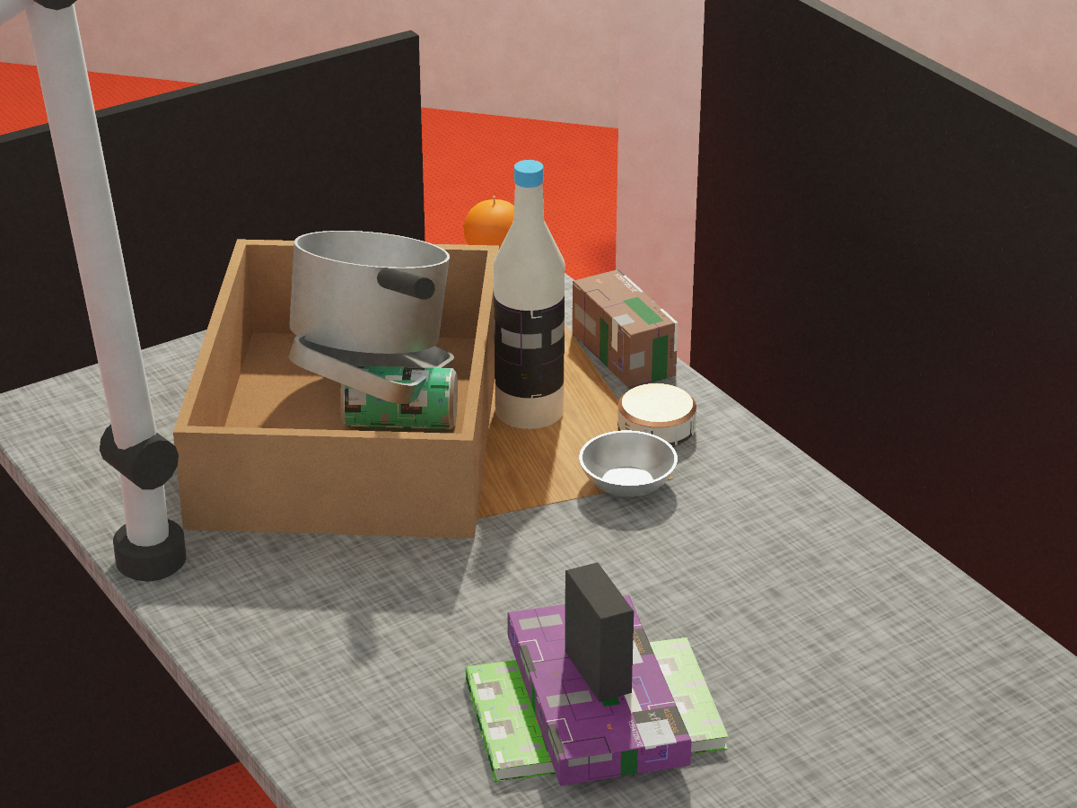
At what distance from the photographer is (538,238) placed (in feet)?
7.96

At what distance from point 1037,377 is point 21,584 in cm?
134.4

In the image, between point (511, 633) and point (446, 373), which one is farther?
point (446, 373)

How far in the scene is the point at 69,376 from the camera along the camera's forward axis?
103.38 inches

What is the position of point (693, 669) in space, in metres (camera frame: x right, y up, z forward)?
(0.145, -0.248, 2.164)

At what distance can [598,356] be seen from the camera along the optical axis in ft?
8.71

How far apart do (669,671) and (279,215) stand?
1076 millimetres

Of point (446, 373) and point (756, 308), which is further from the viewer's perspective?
point (756, 308)

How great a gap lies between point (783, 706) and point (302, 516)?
0.54m

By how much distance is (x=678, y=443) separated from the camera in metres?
2.50

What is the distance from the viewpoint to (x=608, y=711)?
2.07 metres

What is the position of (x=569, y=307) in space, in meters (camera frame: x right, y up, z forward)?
(0.037, 0.115, 2.756)

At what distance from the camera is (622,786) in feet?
6.73

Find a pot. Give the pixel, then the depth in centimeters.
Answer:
[368, 293], 245.4 centimeters

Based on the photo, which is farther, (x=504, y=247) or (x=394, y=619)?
(x=504, y=247)

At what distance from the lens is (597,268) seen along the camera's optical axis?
465.4 centimetres

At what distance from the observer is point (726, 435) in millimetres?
2523

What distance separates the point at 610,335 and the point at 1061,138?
538 mm

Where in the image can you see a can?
(658, 412)
